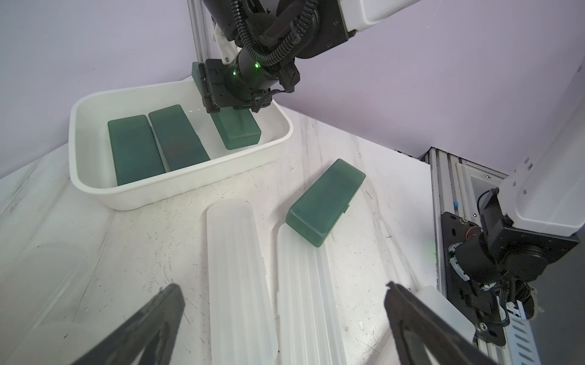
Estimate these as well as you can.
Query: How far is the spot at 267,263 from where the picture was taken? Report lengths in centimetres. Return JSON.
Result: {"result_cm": 31.3}
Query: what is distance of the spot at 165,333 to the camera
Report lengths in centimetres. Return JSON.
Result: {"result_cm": 8.2}
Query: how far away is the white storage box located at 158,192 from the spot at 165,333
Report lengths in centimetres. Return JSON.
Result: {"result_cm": 29.5}
